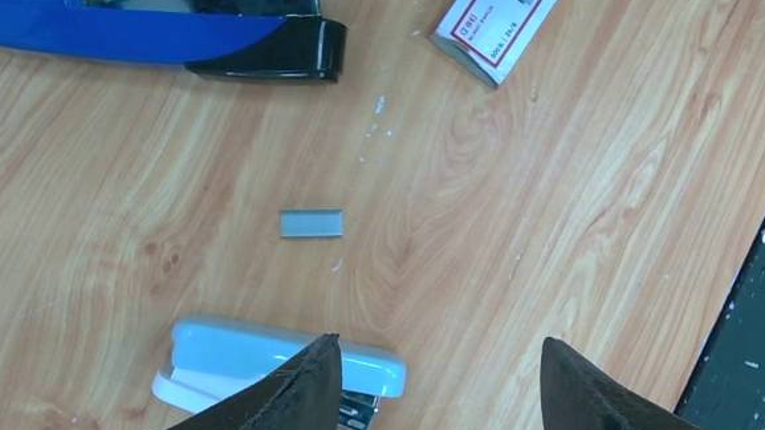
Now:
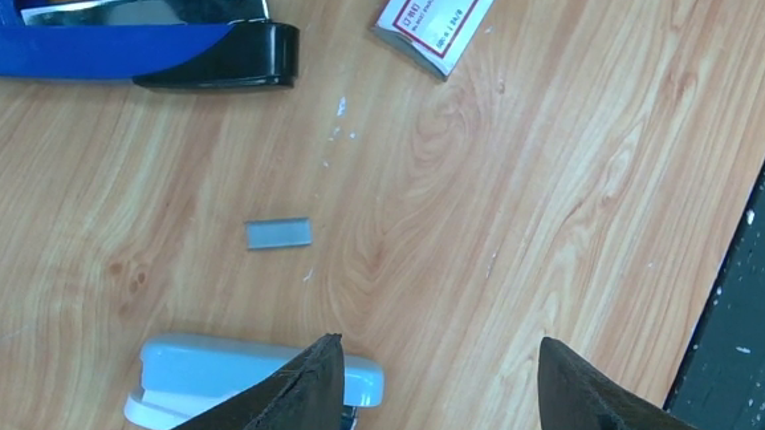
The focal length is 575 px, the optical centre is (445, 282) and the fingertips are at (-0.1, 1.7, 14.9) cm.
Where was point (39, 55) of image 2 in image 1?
[94, 35]
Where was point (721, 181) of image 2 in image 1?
[739, 199]
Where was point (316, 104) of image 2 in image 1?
[356, 100]
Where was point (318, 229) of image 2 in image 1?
[349, 222]
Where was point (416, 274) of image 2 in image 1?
[442, 271]
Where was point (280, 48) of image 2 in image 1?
[327, 44]
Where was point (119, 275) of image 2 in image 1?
[154, 255]
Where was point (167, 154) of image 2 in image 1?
[209, 140]
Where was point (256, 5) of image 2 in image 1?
[308, 2]
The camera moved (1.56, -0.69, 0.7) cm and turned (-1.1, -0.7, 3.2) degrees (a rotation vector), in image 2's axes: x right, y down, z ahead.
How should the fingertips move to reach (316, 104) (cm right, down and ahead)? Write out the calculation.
Same point in image 1: (356, 100)
Lens distortion: small
With the camera's turn undone = (356, 100) rotated by (1.1, 0.7, -3.2) degrees = (352, 93)
Parallax in x = 352 - 316 = 36 px
Pixels from centre = 352 - 445 = -93 px
Depth = (focal length * move right - pixels from centre * move ahead) / parallax = (575 * 1.56 - (-93) * 0.7) / 36 = (897 - (-65.1)) / 36 = 962.1 / 36 = 26.7 cm
Right of the camera = (x - centre x) * depth / focal length = (316 - 445) * 26.7 / 575 = -6.0 cm
Down from the camera = (y - centre y) * depth / focal length = (104 - 282) * 26.7 / 575 = -8.3 cm
Offset = (right, down, depth) - fingertips = (-6.0, -8.3, 26.7) - (-0.1, 1.7, 14.9) = (-5.9, -10.0, 11.8) cm
Is that point where the fingertips would close? no
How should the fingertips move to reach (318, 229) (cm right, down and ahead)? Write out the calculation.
Same point in image 1: (349, 222)
Lens distortion: small
With the camera's turn undone = (349, 222) rotated by (1.1, 0.7, -3.2) degrees = (353, 216)
Parallax in x = 353 - 318 = 35 px
Pixels from centre = 353 - 445 = -92 px
Depth = (focal length * move right - pixels from centre * move ahead) / parallax = (575 * 1.56 - (-92) * 0.7) / 35 = (897 - (-64.4)) / 35 = 961.4 / 35 = 27.5 cm
Right of the camera = (x - centre x) * depth / focal length = (318 - 445) * 27.5 / 575 = -6.1 cm
Down from the camera = (y - centre y) * depth / focal length = (229 - 282) * 27.5 / 575 = -2.5 cm
Offset = (right, down, depth) - fingertips = (-6.1, -2.5, 27.5) - (-0.1, 1.7, 14.9) = (-6.0, -4.2, 12.6) cm
Is that point where the fingertips would close? no
